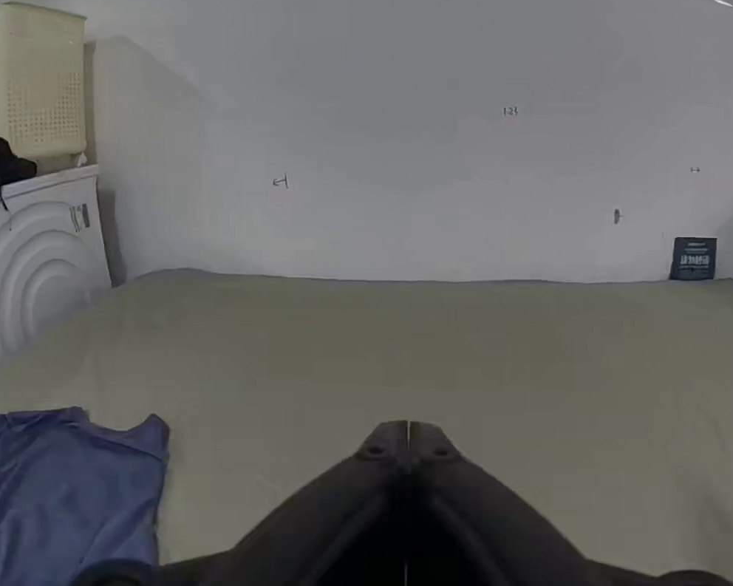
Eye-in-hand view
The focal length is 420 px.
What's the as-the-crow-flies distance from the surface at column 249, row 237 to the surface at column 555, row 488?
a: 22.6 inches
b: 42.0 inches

b

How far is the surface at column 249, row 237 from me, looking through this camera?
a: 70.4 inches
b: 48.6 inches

b

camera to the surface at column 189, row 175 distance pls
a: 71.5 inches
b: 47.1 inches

b

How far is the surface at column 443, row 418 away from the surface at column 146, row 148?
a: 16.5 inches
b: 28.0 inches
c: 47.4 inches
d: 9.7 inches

c

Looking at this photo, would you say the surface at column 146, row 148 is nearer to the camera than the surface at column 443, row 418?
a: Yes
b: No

b

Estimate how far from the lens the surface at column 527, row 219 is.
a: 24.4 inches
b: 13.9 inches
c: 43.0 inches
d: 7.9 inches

c

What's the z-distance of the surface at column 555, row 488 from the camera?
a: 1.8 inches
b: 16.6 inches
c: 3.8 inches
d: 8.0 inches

b

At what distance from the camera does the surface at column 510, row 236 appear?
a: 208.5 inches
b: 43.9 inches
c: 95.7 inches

b

